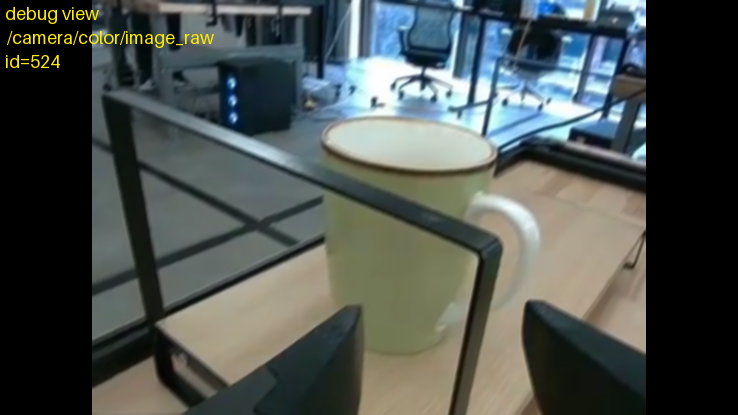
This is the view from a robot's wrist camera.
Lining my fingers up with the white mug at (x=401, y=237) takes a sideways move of 0.009 m to the left.
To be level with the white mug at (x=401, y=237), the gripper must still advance 0.129 m.
